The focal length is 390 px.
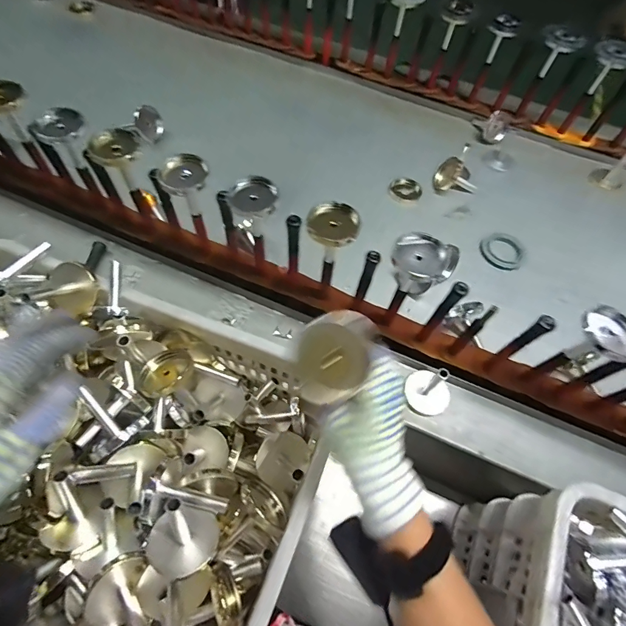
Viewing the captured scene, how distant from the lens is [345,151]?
0.916 meters

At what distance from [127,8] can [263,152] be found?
67.0cm

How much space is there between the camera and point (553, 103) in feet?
2.678

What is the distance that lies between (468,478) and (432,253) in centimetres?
40.3

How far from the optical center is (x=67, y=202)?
70.7 cm

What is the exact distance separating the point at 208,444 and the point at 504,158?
80.0 centimetres

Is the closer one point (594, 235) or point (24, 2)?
point (594, 235)

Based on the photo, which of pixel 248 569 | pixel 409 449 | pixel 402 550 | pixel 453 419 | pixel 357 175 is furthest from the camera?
pixel 357 175

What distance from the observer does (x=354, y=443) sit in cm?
30.2

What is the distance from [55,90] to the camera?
115.5cm

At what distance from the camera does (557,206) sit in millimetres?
804

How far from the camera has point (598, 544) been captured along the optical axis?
393 millimetres

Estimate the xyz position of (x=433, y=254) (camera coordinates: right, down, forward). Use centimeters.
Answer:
(13.9, -6.7, 44.7)

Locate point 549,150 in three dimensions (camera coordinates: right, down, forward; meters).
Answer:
(0.520, -0.358, 0.850)

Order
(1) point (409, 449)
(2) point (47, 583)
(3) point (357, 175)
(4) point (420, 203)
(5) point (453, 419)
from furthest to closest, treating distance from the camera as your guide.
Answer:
(3) point (357, 175), (4) point (420, 203), (1) point (409, 449), (5) point (453, 419), (2) point (47, 583)

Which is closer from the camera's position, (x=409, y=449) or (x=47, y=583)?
(x=47, y=583)

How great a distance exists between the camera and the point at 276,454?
0.458 meters

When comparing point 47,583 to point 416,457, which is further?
point 416,457

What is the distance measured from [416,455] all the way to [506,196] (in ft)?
1.834

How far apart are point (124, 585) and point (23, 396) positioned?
22.4 centimetres

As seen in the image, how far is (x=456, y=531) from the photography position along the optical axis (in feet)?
2.021

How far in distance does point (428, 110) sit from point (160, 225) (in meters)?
0.664

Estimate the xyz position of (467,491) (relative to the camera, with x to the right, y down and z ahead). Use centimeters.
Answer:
(25.5, 29.5, 64.0)
